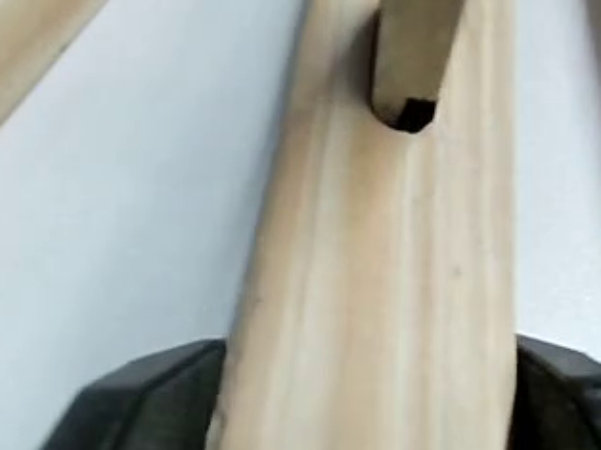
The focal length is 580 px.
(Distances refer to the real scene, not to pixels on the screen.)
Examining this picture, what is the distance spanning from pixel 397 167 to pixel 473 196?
0.042ft

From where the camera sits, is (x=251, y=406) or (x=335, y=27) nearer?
(x=251, y=406)

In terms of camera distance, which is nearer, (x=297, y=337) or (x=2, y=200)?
(x=297, y=337)

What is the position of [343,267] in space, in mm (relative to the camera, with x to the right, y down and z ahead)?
(6, 6, 83)

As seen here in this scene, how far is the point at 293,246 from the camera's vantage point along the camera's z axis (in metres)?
0.086

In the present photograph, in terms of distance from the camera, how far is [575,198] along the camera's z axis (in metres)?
0.115

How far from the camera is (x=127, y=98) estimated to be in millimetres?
143

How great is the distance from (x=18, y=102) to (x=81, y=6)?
1.17 inches

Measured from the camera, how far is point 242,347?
81 millimetres

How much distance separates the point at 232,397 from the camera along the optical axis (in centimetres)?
7.8

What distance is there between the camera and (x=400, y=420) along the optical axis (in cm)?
7.2

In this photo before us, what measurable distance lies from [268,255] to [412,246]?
21 millimetres

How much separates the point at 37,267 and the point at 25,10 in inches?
2.42

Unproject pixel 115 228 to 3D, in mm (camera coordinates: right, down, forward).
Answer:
(-36, 1, 123)

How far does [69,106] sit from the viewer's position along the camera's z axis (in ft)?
0.472

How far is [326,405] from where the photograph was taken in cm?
7.4

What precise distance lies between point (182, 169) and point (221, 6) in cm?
5.3

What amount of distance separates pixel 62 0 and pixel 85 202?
5.6 cm

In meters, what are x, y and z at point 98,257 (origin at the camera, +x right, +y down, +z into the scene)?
(-0.039, 0.007, 0.119)

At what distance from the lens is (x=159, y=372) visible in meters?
0.075

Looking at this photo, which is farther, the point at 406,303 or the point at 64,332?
the point at 64,332
